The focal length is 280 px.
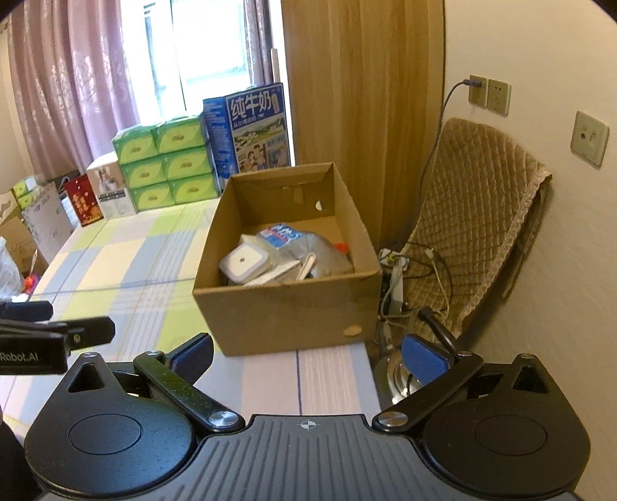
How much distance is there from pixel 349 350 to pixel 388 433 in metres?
0.338

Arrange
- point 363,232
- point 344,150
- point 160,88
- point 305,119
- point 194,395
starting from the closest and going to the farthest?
point 194,395 < point 363,232 < point 305,119 < point 344,150 < point 160,88

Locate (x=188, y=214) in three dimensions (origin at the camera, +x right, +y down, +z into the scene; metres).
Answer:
(-0.313, -0.136, 0.707)

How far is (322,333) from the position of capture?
361 millimetres

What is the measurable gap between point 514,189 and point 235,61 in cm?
167.6

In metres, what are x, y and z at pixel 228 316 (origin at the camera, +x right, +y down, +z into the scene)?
(-0.093, 0.059, 0.328)

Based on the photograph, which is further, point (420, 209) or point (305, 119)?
point (420, 209)

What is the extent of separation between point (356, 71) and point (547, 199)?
23.95 inches

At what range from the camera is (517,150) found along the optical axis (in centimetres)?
46.8

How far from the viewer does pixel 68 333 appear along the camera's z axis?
0.390 feet

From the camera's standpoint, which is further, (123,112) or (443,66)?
(123,112)

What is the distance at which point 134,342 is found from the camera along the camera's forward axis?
0.406 meters

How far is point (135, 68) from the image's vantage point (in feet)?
3.754

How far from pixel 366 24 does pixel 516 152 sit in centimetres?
53.4

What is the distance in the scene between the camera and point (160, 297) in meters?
0.487

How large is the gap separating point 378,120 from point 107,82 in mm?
1523

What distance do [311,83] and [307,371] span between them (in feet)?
2.415

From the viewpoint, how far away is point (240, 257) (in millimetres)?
419

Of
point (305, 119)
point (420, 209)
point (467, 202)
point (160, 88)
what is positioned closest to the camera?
point (467, 202)

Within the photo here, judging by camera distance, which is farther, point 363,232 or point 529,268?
point 529,268

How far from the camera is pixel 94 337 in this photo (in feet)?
0.467

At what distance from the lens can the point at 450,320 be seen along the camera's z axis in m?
0.775

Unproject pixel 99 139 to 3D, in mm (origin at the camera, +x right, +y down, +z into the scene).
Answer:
(-1279, -780, 1305)
